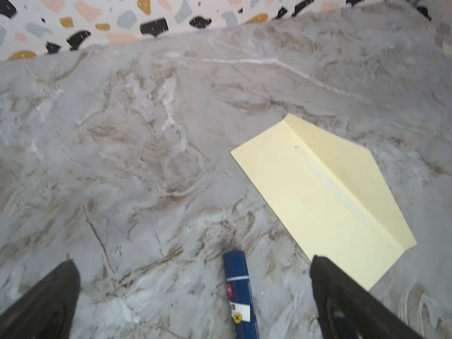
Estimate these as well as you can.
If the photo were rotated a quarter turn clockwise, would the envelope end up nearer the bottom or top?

bottom

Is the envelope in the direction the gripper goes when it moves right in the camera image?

yes

